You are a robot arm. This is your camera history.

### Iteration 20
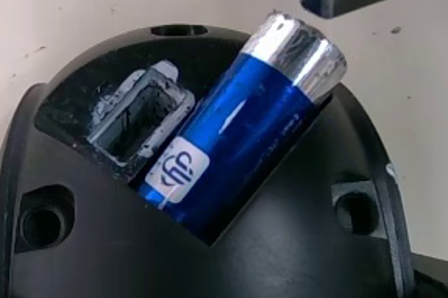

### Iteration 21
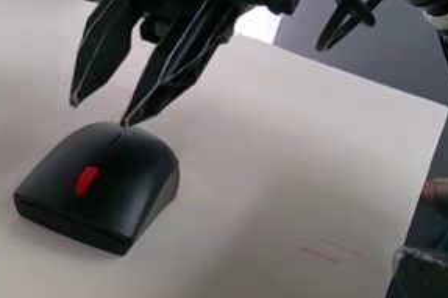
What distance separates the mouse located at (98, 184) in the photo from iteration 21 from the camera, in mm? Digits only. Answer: 271
